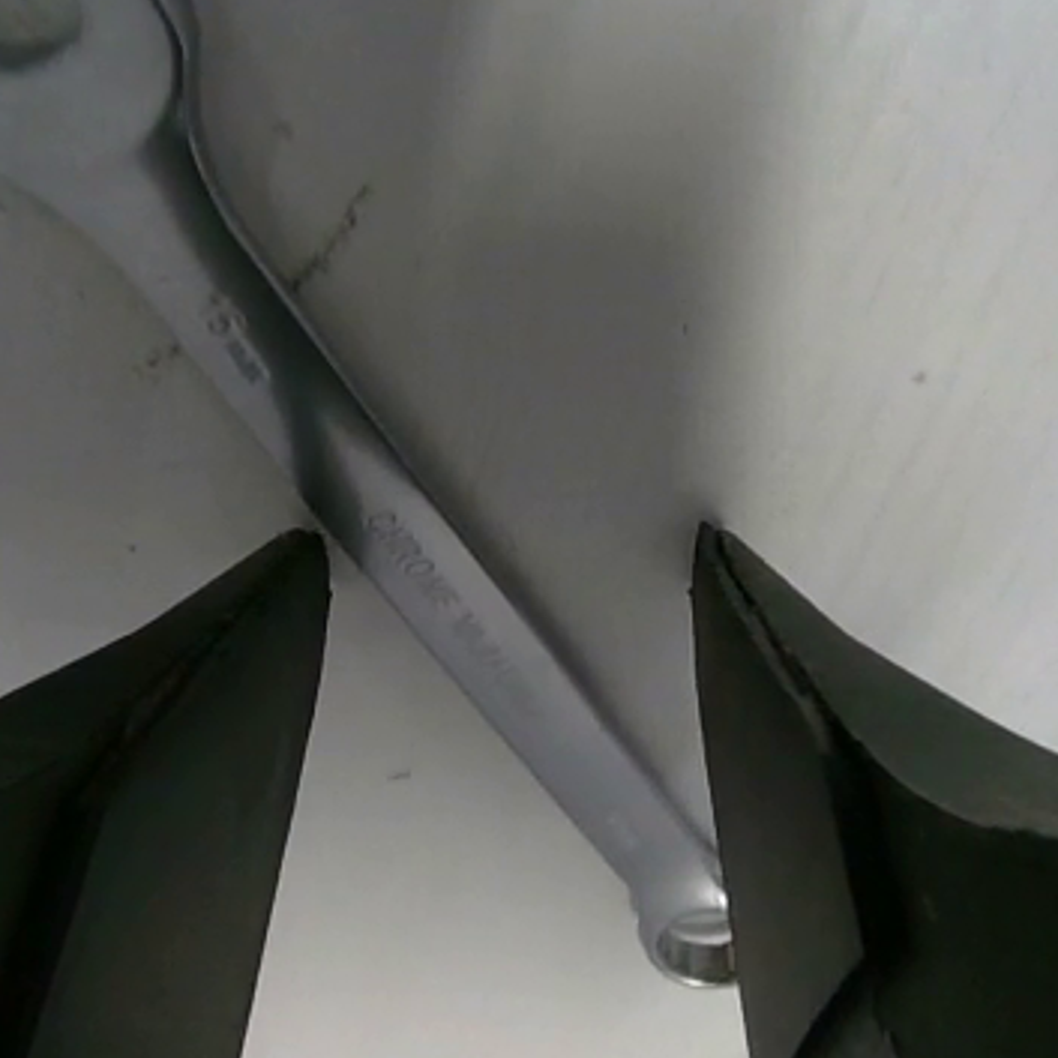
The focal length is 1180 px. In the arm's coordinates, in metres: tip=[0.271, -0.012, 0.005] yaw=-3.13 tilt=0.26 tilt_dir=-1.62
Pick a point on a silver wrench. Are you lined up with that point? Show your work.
Silver wrench: pixel (241, 352)
Going straight down, the gripper lands at: (505, 544)
Offset right in the picture ≈ -0.028 m
Offset up in the picture ≈ 0.031 m
Picture right, in the arm's axes = (cos(yaw), sin(yaw)) = (cos(-3.13), sin(-3.13)) = (-1.000, -0.012)
Picture up, in the arm's axes = (-sin(yaw), cos(yaw)) = (0.012, -1.000)
Move = offset right × picture right + offset up × picture up = -0.028 × (-1.000, -0.012) + 0.031 × (0.012, -1.000) = (0.028, -0.031) m
New position = tip + move = (0.271, -0.012) + (0.028, -0.031) = (0.299, -0.043) m
Distance to move = √(0.028² + (-0.031)²) = 0.042 m
Lined up (within 0.02 m)? 0.042 ≥ 0.02, so no
